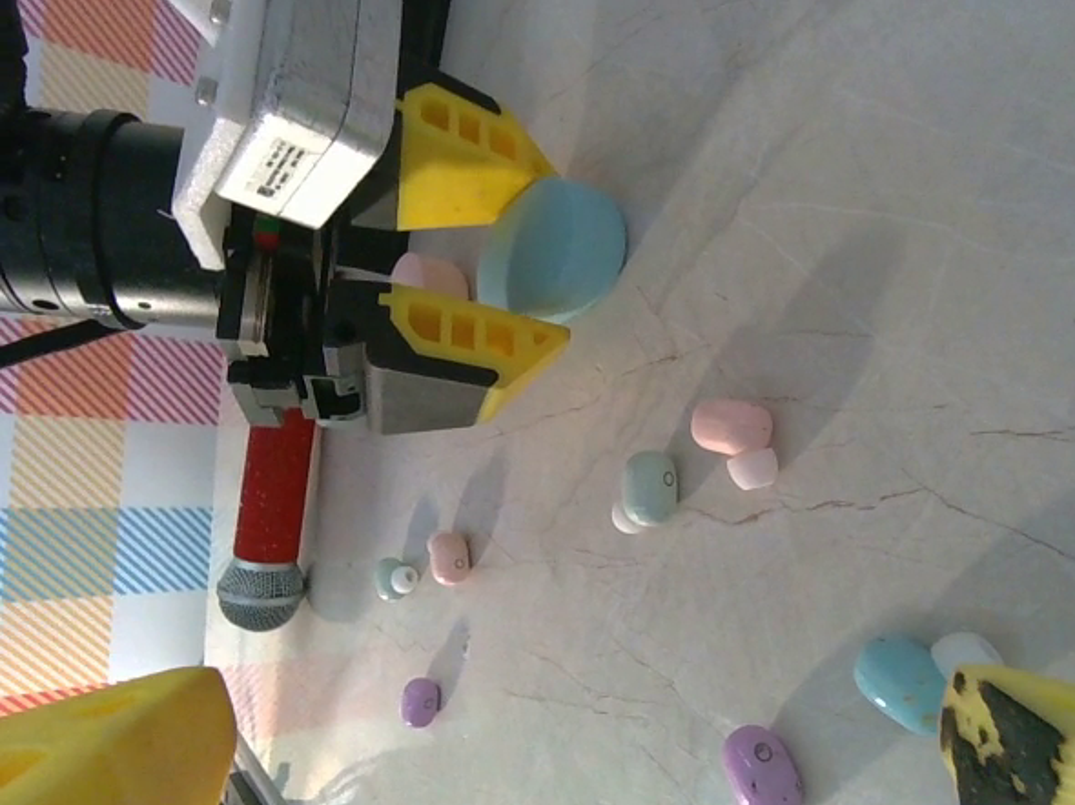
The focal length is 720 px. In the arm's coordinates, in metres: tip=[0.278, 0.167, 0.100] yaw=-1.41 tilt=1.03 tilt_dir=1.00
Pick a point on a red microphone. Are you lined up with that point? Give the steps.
Red microphone: pixel (274, 516)
Where the gripper would land if lowered straight down: (897, 645)
Offset right in the picture ≈ -0.380 m
Offset up in the picture ≈ 0.039 m
Picture right, in the arm's axes = (cos(yaw), sin(yaw)) = (cos(-1.41), sin(-1.41)) = (0.160, -0.987)
Picture up, in the arm's axes = (-sin(yaw), cos(yaw)) = (0.987, 0.160)
Move = offset right × picture right + offset up × picture up = -0.380 × (0.160, -0.987) + 0.039 × (0.987, 0.160) = (-0.022, 0.381) m
Target = tip + move = (0.278, 0.167) + (-0.022, 0.381) = (0.256, 0.548) m
Distance to move = √((-0.022)² + 0.381²) = 0.382 m
Lined up (within 0.02 m)? 0.382 ≥ 0.02, so no
